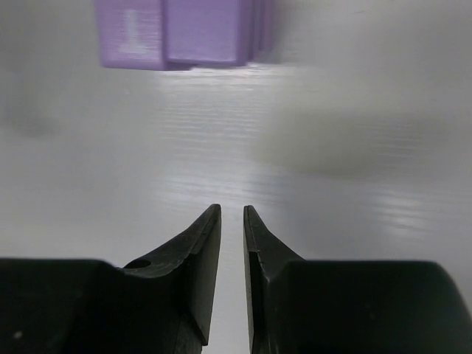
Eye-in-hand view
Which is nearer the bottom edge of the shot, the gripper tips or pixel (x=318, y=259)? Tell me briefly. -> Pixel (x=318, y=259) is closer to the bottom edge than the gripper tips.
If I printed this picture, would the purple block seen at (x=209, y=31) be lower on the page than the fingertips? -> No.
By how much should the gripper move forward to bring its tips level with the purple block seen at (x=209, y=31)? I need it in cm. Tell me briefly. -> Approx. 2.3cm.
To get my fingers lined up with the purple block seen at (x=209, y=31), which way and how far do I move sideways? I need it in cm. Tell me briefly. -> Maybe 0.6cm left.
